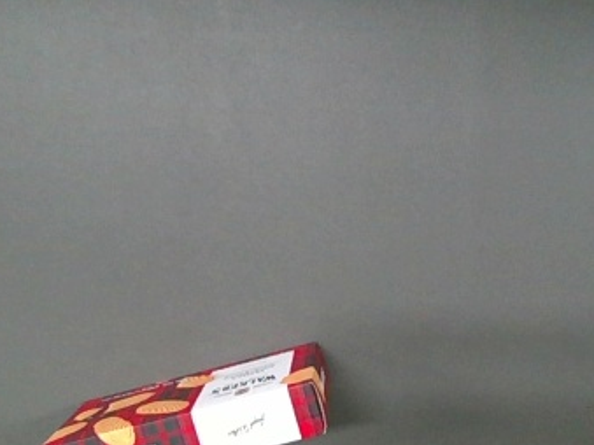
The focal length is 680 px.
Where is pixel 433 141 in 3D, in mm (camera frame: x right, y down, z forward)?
(107, -63, 533)

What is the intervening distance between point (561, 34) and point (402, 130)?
14.0 cm

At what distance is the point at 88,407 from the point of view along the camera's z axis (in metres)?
0.56

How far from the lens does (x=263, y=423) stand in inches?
17.53

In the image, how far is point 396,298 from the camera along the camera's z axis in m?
0.55

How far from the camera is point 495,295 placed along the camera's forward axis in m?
0.55

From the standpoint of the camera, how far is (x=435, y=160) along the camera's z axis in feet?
1.75

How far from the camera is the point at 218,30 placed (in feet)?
1.75

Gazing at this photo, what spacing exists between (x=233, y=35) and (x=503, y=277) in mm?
286

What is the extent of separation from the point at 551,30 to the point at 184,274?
34.4 centimetres

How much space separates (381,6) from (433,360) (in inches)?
11.17

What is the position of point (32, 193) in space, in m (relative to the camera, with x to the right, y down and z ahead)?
(-0.213, -0.023, 0.556)

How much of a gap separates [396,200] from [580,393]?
8.80 inches

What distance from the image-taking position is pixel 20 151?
55.2cm

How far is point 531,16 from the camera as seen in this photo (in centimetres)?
51.7

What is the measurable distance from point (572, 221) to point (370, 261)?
0.16 metres

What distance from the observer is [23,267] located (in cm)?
56.3

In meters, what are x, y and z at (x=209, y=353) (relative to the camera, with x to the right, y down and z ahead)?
(-0.073, 0.109, 0.564)
